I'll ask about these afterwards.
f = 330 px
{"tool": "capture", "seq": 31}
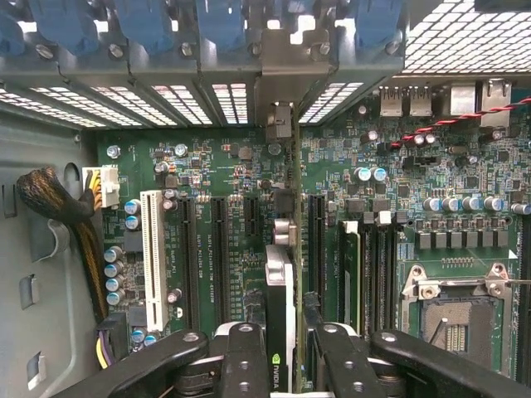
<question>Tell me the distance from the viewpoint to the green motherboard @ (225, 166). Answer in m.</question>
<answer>About 0.206 meters from the camera.</answer>
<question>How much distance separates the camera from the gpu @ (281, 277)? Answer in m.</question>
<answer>Roughly 0.138 meters from the viewpoint.</answer>
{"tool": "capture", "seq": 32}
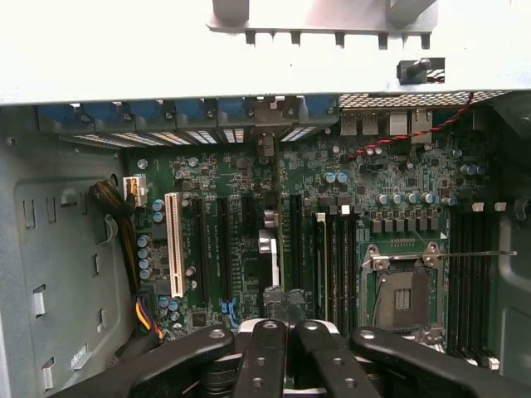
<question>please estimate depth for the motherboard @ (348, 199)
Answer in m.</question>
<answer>About 0.280 meters.</answer>
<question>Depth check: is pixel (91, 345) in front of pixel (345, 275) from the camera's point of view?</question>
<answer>Yes</answer>
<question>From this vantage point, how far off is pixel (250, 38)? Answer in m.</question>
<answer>That's 0.284 meters.</answer>
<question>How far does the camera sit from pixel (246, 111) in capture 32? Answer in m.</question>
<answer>The depth is 0.164 meters.</answer>
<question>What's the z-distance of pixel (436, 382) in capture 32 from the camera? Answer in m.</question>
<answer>Its depth is about 0.083 meters.</answer>
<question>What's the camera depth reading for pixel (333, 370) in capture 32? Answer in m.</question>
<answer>About 0.080 meters from the camera.</answer>
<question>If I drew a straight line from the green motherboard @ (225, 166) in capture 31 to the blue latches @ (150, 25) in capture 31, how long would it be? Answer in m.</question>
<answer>Just about 0.125 meters.</answer>
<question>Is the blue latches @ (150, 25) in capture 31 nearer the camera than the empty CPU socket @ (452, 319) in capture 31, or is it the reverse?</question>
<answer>The blue latches is closer.</answer>
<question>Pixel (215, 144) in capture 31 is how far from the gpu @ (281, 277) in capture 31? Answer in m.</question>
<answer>approx 0.103 meters</answer>
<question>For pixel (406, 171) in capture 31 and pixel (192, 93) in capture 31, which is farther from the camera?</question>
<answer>The farther one is pixel (406, 171) in capture 31.</answer>
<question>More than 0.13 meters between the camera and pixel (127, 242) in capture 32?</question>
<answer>Yes</answer>
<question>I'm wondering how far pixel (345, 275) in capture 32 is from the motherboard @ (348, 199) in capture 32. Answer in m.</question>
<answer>I get 0.067 meters.</answer>
